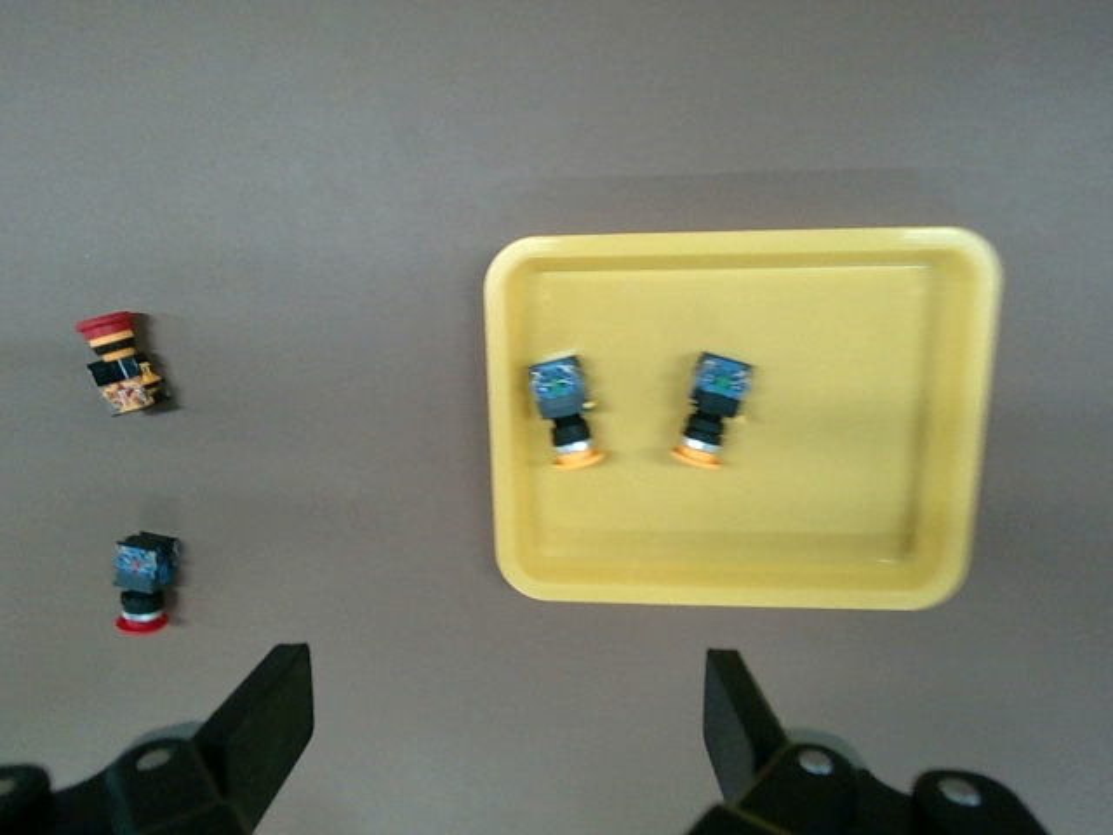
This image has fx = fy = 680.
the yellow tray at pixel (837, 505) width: 33.5 centimeters
